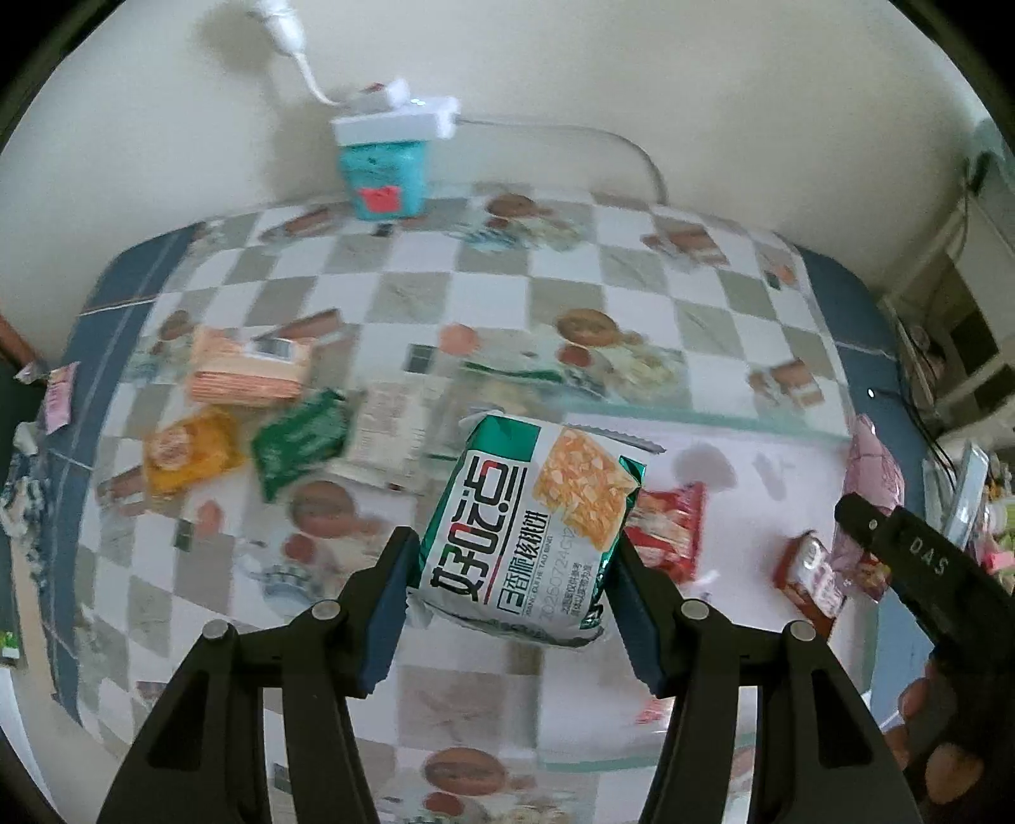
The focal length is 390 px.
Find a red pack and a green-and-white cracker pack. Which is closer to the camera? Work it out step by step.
Red pack: pixel (664, 521), depth ≈ 20.9 cm
Green-and-white cracker pack: pixel (519, 539), depth ≈ 9.6 cm
Comparison: 9.6 < 20.9
Answer: green-and-white cracker pack
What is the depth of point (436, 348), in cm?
29.8
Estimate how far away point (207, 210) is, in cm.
36.7
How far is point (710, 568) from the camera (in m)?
0.238
